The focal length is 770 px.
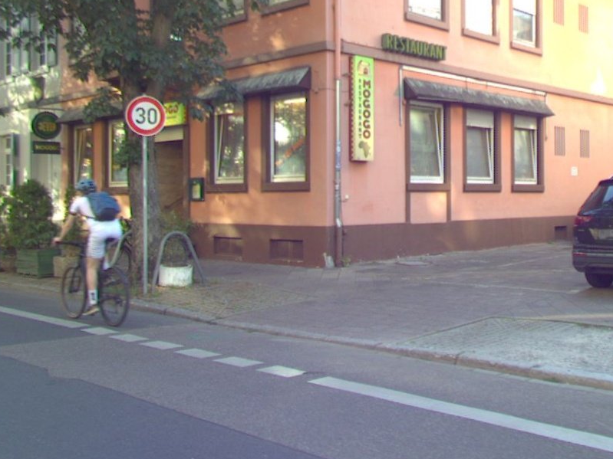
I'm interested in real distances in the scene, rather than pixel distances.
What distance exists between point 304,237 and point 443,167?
3.92 metres

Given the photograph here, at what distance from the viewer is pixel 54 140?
2325 cm

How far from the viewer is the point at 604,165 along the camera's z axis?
72.0 ft

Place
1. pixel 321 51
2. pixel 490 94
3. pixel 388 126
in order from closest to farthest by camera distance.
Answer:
1. pixel 321 51
2. pixel 388 126
3. pixel 490 94

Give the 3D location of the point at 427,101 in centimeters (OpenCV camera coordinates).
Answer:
(268, -273, 1652)

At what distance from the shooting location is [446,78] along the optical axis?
16917 millimetres

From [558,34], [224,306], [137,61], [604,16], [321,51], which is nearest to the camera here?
[224,306]

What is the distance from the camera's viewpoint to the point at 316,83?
1470 cm

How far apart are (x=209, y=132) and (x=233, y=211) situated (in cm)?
195

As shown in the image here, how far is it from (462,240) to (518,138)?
4006mm

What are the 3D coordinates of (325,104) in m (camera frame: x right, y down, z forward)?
(0.39, -2.31, 14.57)

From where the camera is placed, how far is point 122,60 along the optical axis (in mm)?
12393

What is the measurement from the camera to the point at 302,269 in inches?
576

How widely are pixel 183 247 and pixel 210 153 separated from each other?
3.92 m

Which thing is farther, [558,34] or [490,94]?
[558,34]

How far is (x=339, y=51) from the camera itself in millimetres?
14543

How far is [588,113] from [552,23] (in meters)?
3.03

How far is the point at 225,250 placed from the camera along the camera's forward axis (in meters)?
17.4

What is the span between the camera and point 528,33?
19.7 m

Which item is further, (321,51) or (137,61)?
(321,51)

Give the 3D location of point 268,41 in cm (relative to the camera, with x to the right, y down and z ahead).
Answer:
(-74, -374, 1578)

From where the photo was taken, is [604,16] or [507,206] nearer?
[507,206]

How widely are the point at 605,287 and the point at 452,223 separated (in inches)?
254
